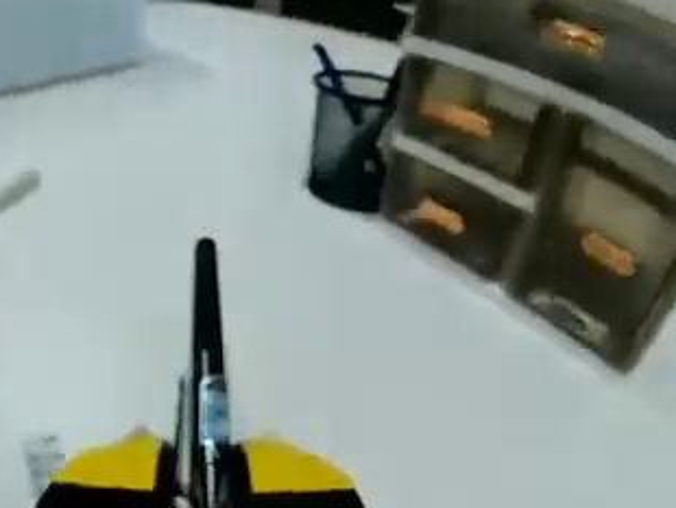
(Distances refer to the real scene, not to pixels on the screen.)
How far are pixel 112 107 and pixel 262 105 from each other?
0.632ft

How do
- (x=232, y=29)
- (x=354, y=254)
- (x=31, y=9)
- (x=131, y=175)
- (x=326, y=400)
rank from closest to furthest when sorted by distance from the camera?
(x=326, y=400)
(x=354, y=254)
(x=131, y=175)
(x=31, y=9)
(x=232, y=29)

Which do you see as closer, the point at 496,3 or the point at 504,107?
the point at 496,3

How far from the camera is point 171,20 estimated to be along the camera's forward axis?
1.146 metres

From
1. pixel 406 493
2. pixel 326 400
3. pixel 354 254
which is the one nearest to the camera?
pixel 406 493

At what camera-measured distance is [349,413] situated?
21.8cm

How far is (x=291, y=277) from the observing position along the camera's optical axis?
0.295 meters

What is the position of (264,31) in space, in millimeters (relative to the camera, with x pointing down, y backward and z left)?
(-564, -1072, 162)

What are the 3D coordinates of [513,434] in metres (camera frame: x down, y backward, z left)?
(0.094, -0.221, -0.098)

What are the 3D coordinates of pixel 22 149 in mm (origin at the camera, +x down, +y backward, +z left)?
(-107, -380, 314)

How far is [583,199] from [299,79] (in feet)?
1.835

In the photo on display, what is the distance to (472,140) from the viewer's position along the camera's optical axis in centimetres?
28.2

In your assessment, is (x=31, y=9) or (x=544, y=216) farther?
(x=31, y=9)

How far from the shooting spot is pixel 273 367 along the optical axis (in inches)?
9.16

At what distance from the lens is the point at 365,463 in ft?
0.644

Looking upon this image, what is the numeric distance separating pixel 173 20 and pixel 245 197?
1069 mm

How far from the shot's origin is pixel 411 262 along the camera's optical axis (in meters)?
0.333

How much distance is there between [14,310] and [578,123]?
1.122 ft

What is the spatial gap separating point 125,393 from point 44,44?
0.579 m

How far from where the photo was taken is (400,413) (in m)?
0.223

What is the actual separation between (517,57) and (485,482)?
0.729 feet

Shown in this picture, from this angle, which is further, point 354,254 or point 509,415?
point 354,254

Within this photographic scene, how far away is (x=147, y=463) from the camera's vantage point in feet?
0.281
